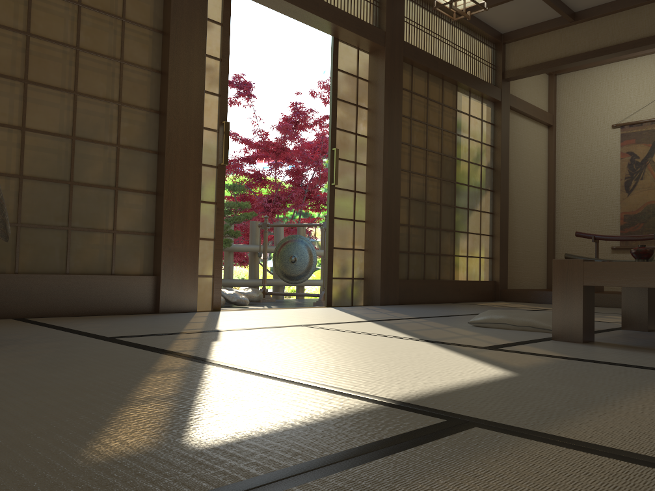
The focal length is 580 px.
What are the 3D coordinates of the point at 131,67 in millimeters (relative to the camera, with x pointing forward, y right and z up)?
(3422, -1164, 1052)

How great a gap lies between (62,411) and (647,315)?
9.54ft

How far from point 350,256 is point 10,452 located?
4.16 meters

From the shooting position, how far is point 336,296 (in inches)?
189

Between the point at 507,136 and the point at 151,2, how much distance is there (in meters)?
4.32

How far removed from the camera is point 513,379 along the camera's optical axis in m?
1.51

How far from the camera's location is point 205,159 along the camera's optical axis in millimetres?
3910

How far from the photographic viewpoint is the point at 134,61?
344 cm

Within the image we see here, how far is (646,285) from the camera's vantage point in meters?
2.23

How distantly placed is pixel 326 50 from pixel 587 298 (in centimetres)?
1052

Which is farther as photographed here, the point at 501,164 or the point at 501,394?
the point at 501,164

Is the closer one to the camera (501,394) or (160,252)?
(501,394)

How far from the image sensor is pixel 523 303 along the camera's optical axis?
5.94m

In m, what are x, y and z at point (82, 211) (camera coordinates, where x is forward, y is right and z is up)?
(3.21, -1.36, 0.19)

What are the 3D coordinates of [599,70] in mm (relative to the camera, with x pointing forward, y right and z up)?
(7093, 3346, 2153)

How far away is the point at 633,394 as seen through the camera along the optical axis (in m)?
1.35

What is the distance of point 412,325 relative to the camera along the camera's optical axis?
9.95 ft

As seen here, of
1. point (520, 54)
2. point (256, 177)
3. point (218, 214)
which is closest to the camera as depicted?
point (218, 214)

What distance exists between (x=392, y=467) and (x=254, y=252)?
6619 millimetres

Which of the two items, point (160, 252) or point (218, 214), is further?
point (218, 214)

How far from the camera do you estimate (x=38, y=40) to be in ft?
10.0

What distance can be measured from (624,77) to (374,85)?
3.68 meters

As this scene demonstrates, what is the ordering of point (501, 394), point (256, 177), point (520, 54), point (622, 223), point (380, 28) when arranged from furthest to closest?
point (256, 177)
point (622, 223)
point (520, 54)
point (380, 28)
point (501, 394)
